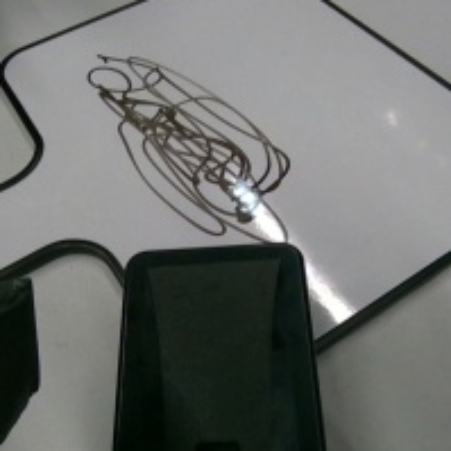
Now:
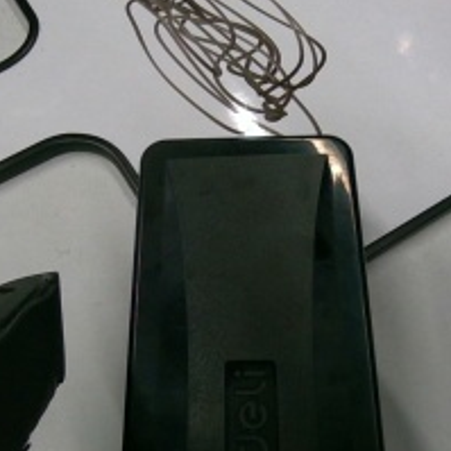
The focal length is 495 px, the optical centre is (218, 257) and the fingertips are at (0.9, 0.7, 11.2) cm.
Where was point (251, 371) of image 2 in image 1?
out of view
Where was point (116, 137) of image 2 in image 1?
[109, 241]
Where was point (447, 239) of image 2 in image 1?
[401, 322]
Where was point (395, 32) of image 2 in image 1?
[350, 141]
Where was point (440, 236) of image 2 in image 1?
[395, 320]
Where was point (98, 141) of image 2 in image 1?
[93, 245]
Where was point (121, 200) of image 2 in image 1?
[112, 297]
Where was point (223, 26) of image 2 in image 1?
[201, 141]
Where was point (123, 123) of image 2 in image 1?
[115, 228]
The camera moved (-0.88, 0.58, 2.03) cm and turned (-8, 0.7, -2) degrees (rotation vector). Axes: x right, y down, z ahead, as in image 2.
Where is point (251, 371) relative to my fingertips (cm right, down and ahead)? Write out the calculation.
Same point in image 1: out of view, so can't triangulate
Depth ≈ 9.4 cm
Right of the camera = (x - centre x) * depth / focal length = (251 - 218) * 9.4 / 495 = 0.6 cm
Down from the camera = (y - centre y) * depth / focal length = (371 - 257) * 9.4 / 495 = 2.2 cm
From the fingertips = (right, down, depth) - fingertips = (0.6, 2.2, 9.4) - (0.9, 0.7, 11.2) = (-0.3, 1.5, -1.8) cm
Would the fingertips close on that exact spot? yes
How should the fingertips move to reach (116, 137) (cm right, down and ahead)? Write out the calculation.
Same point in image 1: (109, 241)
Lens distortion: small
Corrected for the turn = (109, 241) rotated by (8, -0.7, 2) degrees = (103, 167)
Disparity in y = 167 - 137 = 30 px
Pixels from centre = 167 - 257 = -90 px
Depth = (focal length * move down - pixels from centre * move ahead) / disparity = (495 * 0.58 - (-90) * 2.03) / 30 = (287.1 - (-182.7)) / 30 = 469.8 / 30 = 15.7 cm
Right of the camera = (x - centre x) * depth / focal length = (116 - 218) * 15.7 / 495 = -3.2 cm
Down from the camera = (y - centre y) * depth / focal length = (137 - 257) * 15.7 / 495 = -3.8 cm
From the fingertips = (right, down, depth) - fingertips = (-3.2, -3.8, 15.7) - (0.9, 0.7, 11.2) = (-4.1, -4.5, 4.5) cm
Would the fingertips close on that exact spot? no
